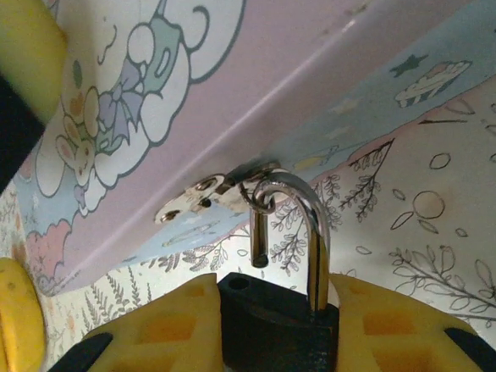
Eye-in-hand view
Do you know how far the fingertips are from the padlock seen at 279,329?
23mm

